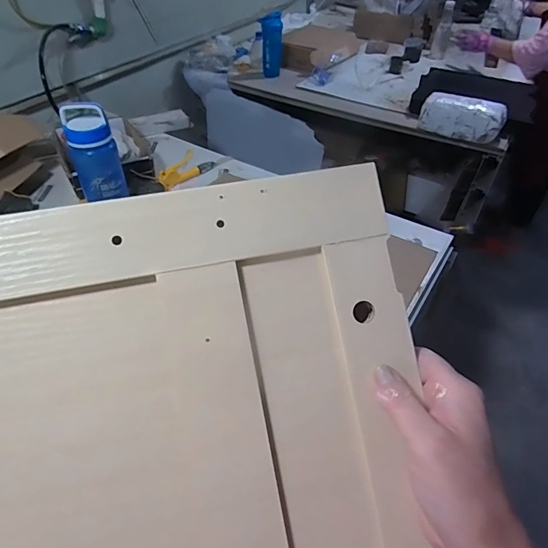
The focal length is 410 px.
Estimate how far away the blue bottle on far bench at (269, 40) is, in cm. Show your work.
Opposite edges: (269, 13), (275, 77)
Physical size ≈ 27.2 cm
Apparent size = √((275 − 269)² + (77 − 13)²) = 64 px
Depth = focal length × physical size / apparent size = 410 × 27.2 / 64 = 174.2 cm
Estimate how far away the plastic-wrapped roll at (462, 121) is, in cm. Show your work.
Opposite edges: (420, 110), (504, 125)
Physical size ≈ 28.3 cm
Apparent size = √((504 − 420)² + (125 − 110)²) = 85 px
Depth = focal length × physical size / apparent size = 410 × 28.3 / 85 = 136.5 cm
